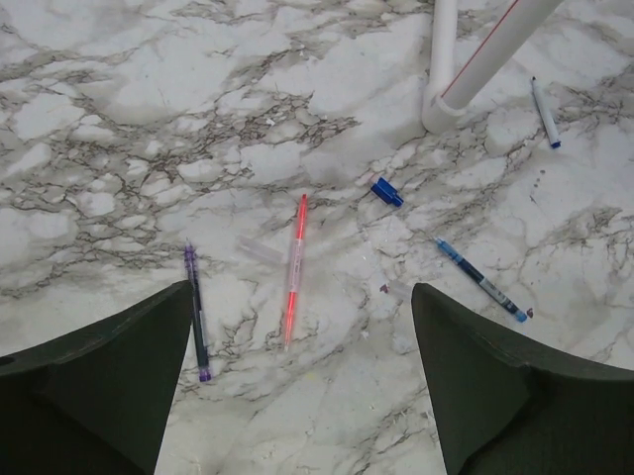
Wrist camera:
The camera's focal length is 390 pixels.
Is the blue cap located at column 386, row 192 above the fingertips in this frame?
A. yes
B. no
A
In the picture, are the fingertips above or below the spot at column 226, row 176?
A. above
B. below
B
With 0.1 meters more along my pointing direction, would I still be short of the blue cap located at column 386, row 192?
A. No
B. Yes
B
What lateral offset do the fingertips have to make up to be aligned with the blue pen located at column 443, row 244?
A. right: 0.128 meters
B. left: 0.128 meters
A
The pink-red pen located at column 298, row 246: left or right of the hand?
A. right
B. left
B
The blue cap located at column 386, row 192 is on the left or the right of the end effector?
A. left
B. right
B
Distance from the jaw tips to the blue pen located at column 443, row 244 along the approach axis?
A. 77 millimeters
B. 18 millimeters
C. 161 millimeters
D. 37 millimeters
C
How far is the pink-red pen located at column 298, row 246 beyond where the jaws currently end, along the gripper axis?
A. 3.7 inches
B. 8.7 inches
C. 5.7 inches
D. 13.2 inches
C
